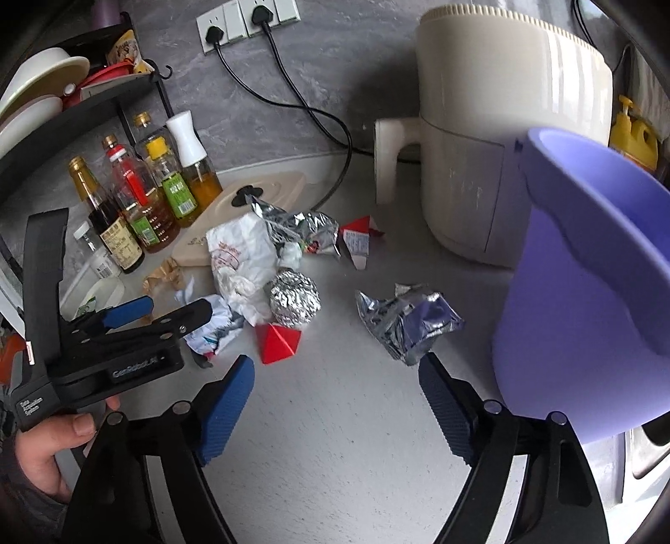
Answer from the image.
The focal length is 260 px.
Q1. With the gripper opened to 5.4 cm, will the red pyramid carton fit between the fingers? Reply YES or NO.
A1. YES

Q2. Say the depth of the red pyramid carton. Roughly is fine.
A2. 20 cm

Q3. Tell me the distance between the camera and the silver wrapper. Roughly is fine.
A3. 17 cm

